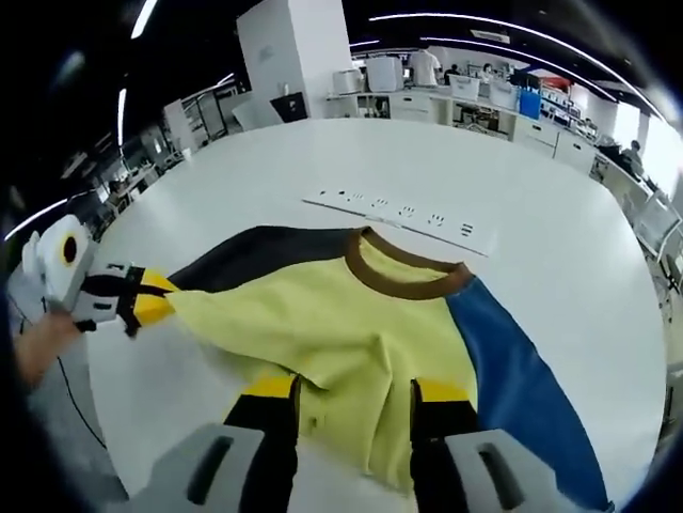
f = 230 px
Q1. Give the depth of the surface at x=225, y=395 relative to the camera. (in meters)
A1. around 0.163 meters

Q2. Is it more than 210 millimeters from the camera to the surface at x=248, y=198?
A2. yep

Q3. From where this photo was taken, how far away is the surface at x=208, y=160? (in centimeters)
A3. around 79.2 centimeters

